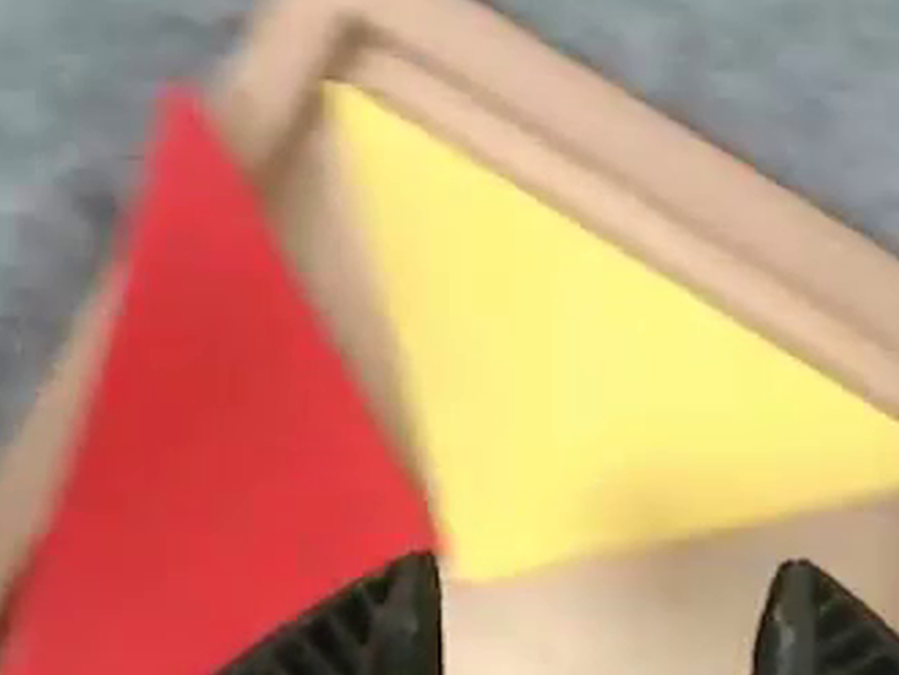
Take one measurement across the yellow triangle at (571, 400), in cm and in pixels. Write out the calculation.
Actual size ~ 5.0 cm
Edge pixels: (462, 578), (651, 270)
Apparent size = sqrt((651 - 462)**2 + (578 - 270)**2) = 361 px
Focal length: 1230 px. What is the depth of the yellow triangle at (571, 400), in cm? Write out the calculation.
Depth = focal length * actual size / apparent size = 1230 * 5.0 / 361 = 17.0 cm
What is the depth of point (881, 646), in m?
0.110
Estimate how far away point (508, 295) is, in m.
0.173
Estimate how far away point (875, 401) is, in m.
0.168
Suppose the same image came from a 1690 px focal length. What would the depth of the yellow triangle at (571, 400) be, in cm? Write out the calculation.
Depth = focal length * actual size / apparent size = 1690 * 5.0 / 361 = 23.4 cm
